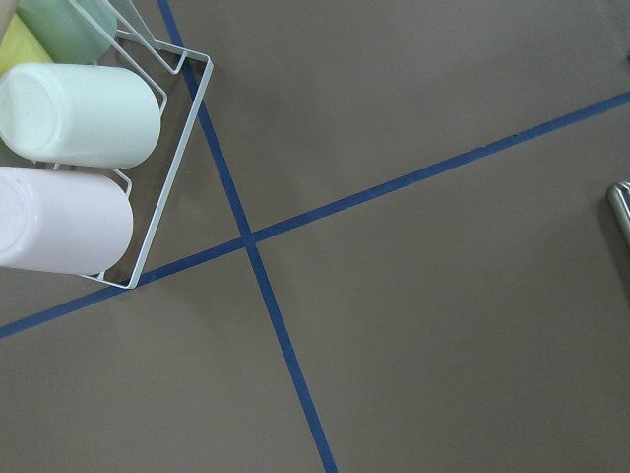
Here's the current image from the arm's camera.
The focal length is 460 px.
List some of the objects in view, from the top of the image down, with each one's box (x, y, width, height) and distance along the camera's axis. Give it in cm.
- pale green cup: [18, 0, 99, 64]; 31.5 cm
- yellow cup: [0, 15, 52, 60]; 28.1 cm
- white plastic cup: [0, 63, 160, 106]; 28.8 cm
- white plastic cup: [0, 167, 133, 107]; 27.0 cm

